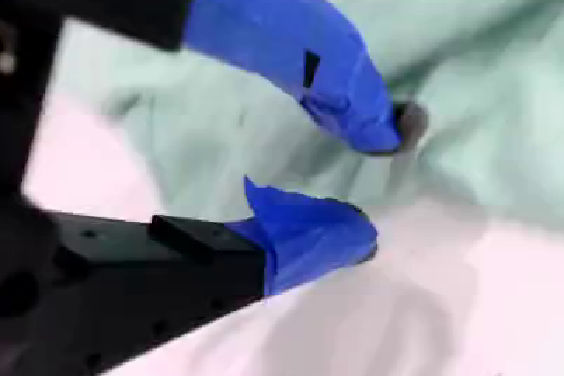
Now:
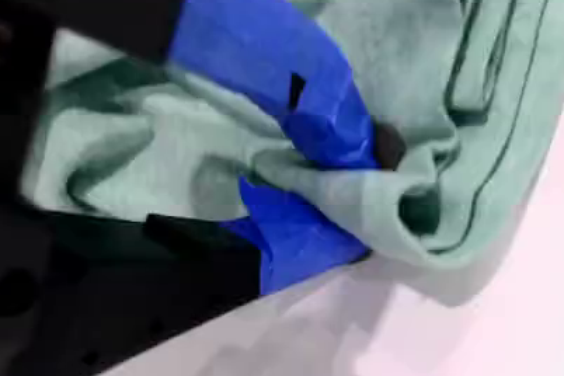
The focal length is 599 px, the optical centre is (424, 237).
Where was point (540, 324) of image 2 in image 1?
out of view
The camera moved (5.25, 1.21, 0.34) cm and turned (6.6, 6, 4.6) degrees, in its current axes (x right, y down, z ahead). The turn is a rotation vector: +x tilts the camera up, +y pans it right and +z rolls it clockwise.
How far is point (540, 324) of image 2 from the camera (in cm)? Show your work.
Same point in image 1: out of view, so can't triangulate
Estimated depth ≈ 12.2 cm
